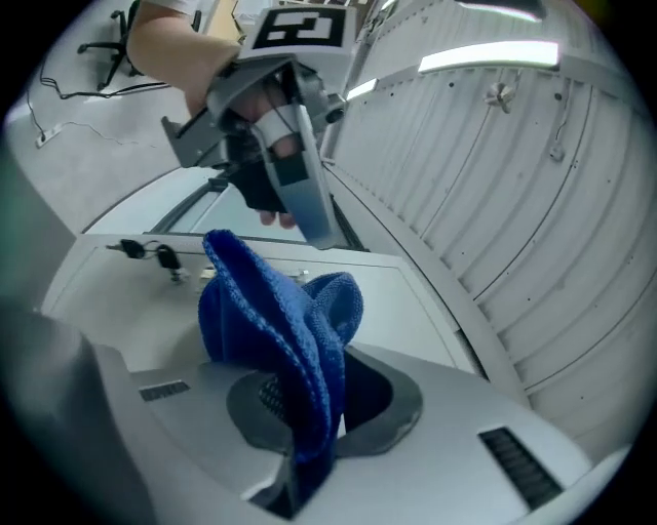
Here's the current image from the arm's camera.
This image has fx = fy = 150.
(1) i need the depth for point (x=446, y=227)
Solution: 110.0 cm
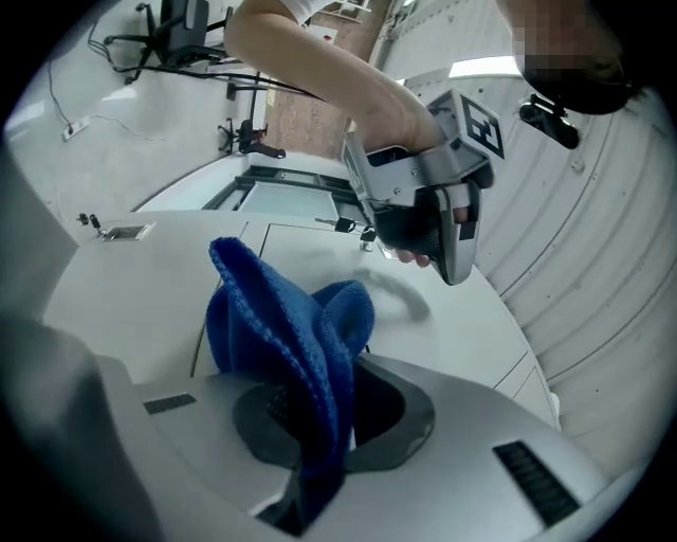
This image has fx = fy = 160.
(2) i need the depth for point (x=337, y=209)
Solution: 255.2 cm
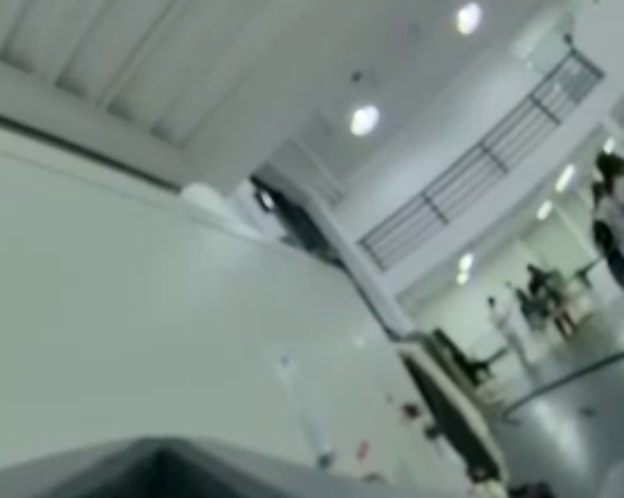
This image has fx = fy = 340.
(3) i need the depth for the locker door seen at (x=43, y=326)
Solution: 11.3 cm
